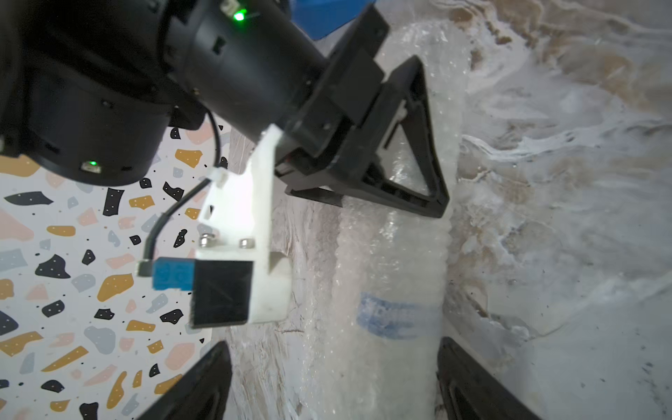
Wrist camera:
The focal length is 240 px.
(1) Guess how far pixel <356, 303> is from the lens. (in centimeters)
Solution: 14.8 cm
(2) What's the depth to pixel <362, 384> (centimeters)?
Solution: 14.1 cm
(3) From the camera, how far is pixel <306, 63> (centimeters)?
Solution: 9.6 cm
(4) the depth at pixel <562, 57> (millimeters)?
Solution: 136 mm
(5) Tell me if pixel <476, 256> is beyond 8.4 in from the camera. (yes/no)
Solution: no
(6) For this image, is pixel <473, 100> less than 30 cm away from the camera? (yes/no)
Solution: yes
